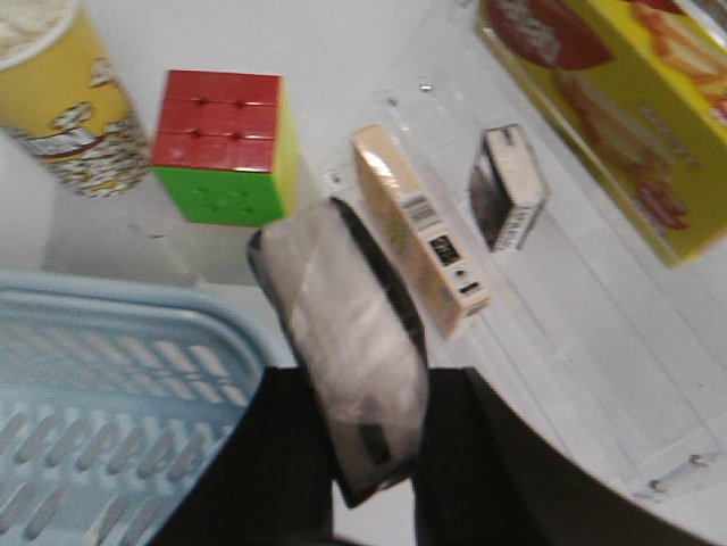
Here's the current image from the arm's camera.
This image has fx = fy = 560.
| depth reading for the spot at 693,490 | 40.6 cm. |
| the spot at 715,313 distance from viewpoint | 45.9 cm. |
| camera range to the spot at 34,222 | 47.4 cm. |
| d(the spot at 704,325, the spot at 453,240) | 23.6 cm. |
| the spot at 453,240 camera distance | 37.9 cm. |
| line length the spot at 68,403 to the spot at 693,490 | 45.5 cm. |
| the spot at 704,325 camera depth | 45.4 cm. |
